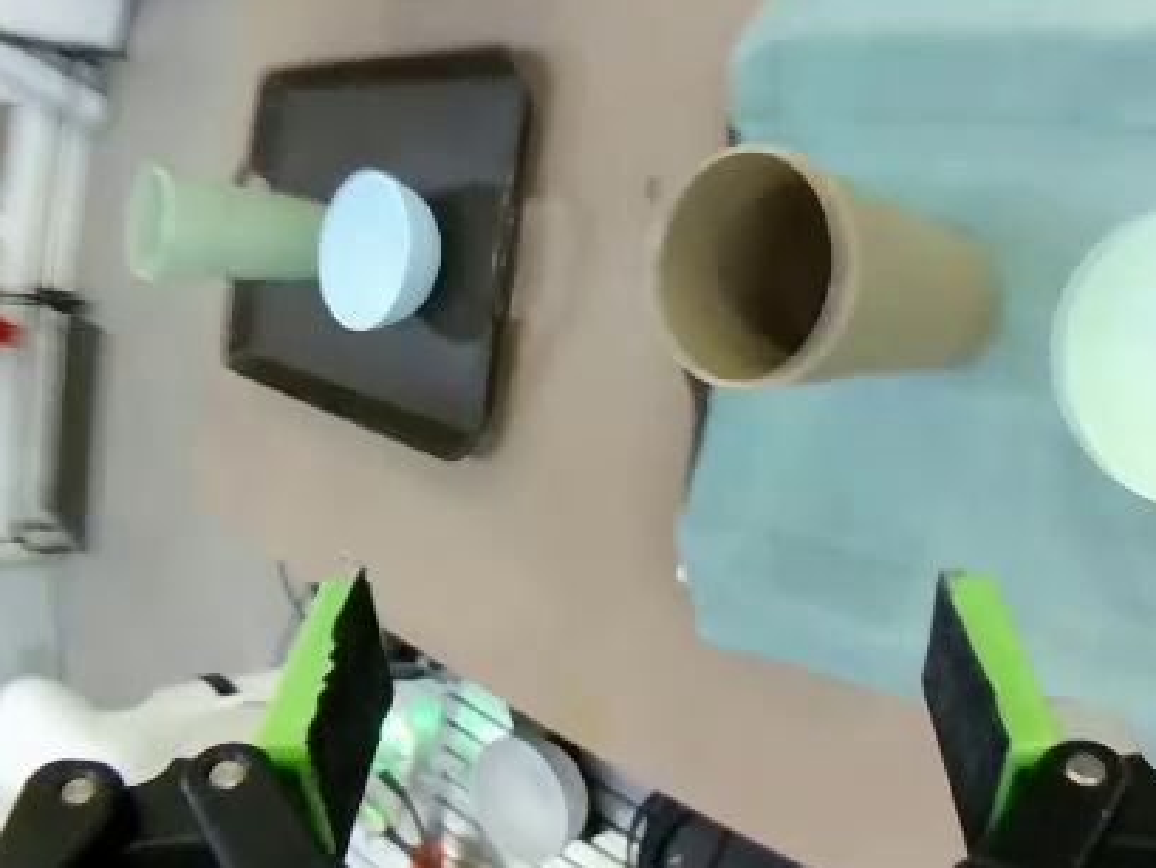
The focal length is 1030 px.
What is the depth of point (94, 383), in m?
3.682
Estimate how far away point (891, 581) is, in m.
0.473
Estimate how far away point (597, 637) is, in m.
0.623
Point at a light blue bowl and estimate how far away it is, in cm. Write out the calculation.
Position in the image: (380, 233)
Opposite edges: (378, 171), (378, 326)
Size in pixels = 326 − 171 = 155 px
Real size ≈ 10.9 cm
Distance from the camera = focal length × real size / size in pixels = 1030 × 10.9 / 155 = 72.4 cm
